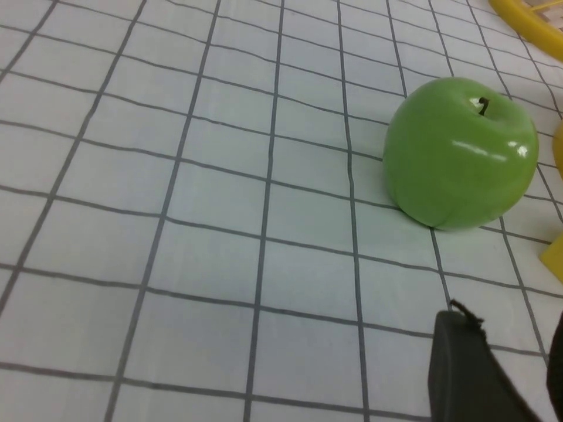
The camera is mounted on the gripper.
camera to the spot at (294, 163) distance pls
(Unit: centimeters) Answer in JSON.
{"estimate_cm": 30.0}
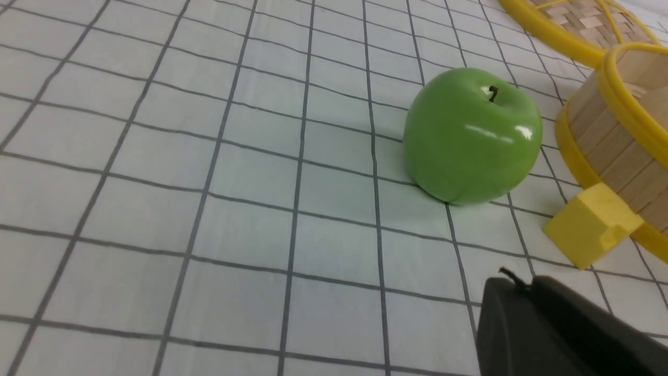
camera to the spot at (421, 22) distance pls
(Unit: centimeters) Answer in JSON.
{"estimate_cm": 46.9}
